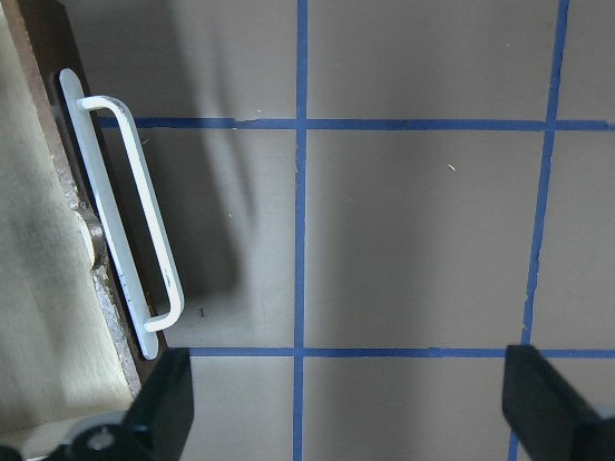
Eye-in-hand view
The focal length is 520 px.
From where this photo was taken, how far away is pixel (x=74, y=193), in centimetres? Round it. 34 centimetres
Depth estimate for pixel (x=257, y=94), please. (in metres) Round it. 0.49 metres
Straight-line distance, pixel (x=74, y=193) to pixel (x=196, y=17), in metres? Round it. 0.22 metres
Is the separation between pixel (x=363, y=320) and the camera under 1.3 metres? Yes
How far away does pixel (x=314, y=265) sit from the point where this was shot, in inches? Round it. 21 inches
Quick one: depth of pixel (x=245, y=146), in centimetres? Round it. 50 centimetres
